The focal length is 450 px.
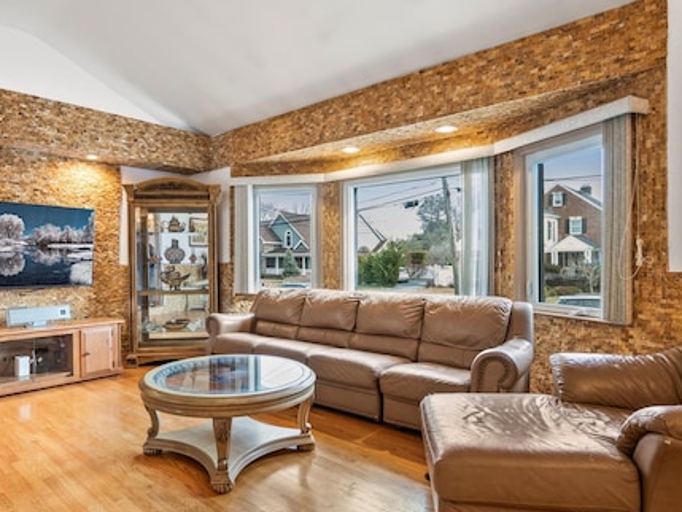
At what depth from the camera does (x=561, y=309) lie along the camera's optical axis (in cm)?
348

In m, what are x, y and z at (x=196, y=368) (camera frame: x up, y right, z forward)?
(-0.76, -0.98, 2.91)

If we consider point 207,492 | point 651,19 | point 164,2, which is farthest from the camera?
point 164,2

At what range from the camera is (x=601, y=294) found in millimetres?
3096

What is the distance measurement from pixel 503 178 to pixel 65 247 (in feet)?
14.1

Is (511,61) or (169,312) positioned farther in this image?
(169,312)

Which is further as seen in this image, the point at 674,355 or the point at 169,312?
the point at 169,312

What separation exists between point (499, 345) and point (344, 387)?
1128mm

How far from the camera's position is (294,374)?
2761 mm

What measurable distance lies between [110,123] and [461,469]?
458 centimetres

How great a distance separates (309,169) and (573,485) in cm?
399

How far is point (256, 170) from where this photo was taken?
5.15 metres

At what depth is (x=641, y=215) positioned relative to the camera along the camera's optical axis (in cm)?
285

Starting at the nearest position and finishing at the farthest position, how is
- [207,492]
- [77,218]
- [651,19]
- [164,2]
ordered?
[207,492] → [651,19] → [164,2] → [77,218]

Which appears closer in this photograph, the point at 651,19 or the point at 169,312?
the point at 651,19

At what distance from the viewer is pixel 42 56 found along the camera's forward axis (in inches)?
161

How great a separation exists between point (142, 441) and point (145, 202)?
294 centimetres

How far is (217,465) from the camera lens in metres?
2.25

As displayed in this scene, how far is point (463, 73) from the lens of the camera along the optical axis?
338 cm

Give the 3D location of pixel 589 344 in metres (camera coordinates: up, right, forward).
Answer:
(-0.59, 1.64, 3.15)

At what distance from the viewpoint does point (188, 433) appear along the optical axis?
104 inches

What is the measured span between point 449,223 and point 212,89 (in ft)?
8.79

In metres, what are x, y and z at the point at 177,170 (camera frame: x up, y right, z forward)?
(1.07, -2.07, 5.42)
